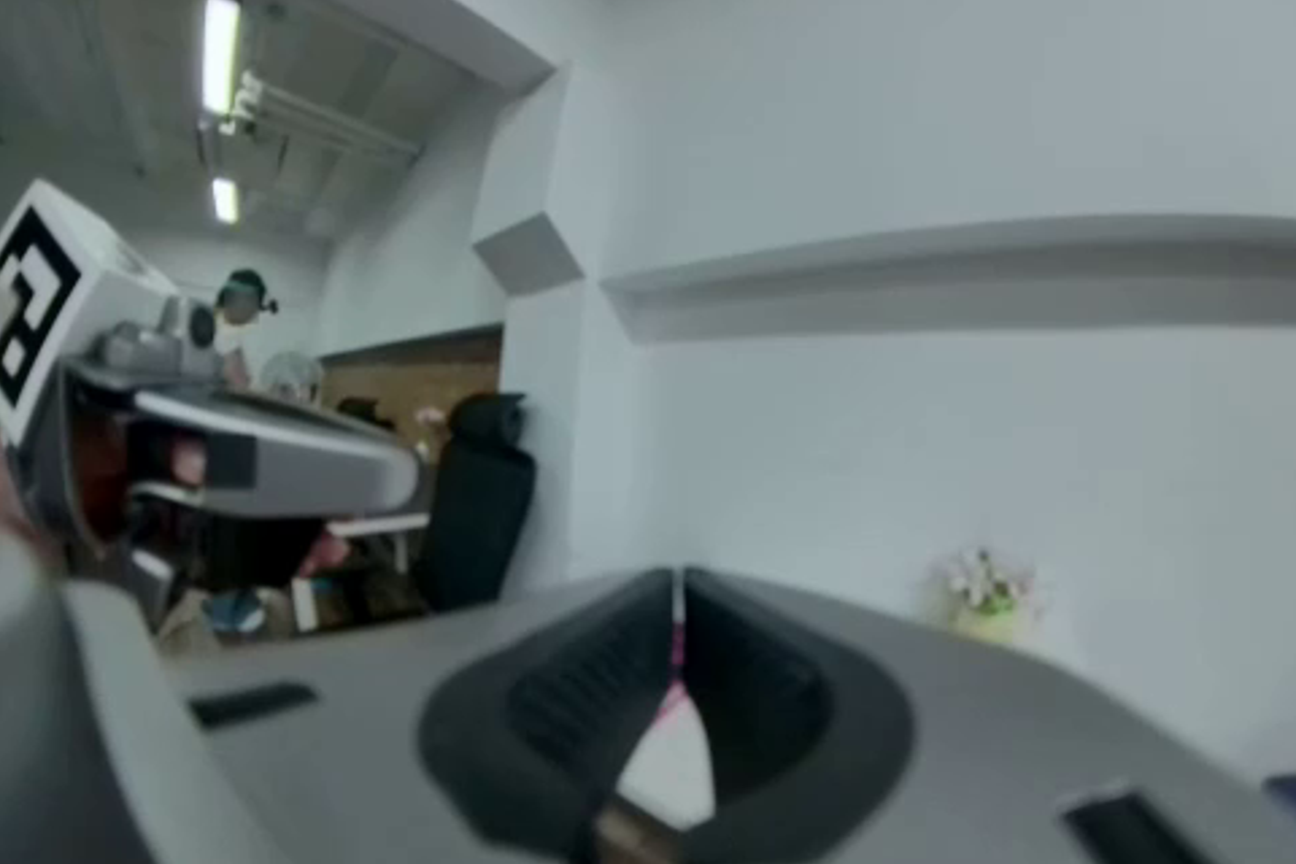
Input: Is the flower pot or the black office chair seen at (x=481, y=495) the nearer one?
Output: the flower pot
